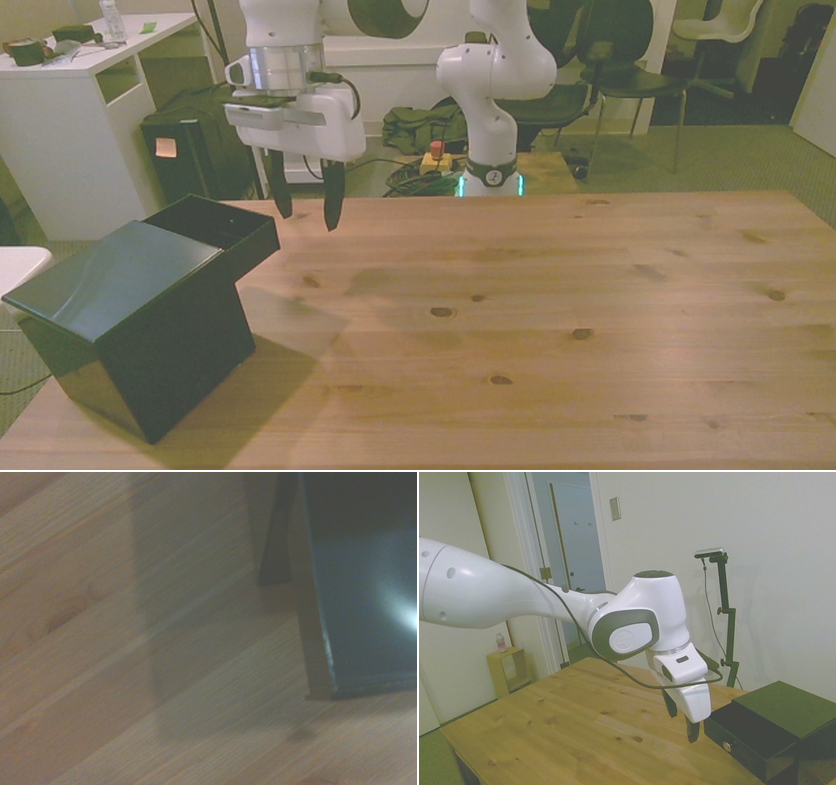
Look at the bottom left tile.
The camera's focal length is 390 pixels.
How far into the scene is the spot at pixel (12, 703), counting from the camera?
Approximately 28.7 centimeters.
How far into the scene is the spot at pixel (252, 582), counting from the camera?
Approximately 29.1 centimeters.
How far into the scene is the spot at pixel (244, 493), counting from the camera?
Approximately 30.3 centimeters.
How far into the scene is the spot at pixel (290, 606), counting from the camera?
Approximately 28.6 centimeters.
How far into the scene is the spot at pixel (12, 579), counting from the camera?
Approximately 30.5 centimeters.
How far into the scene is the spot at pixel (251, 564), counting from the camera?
Approximately 29.3 centimeters.
